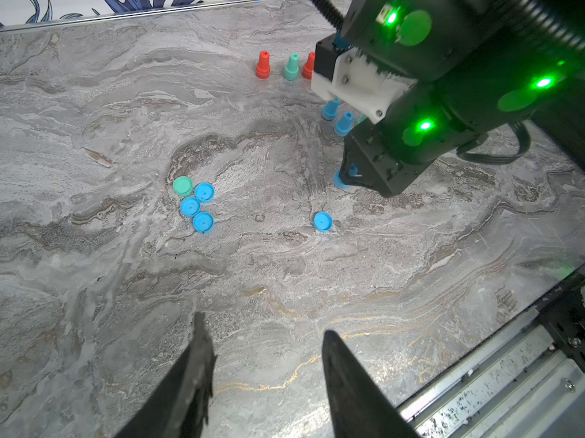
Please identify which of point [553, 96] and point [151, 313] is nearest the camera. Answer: Point [553, 96]
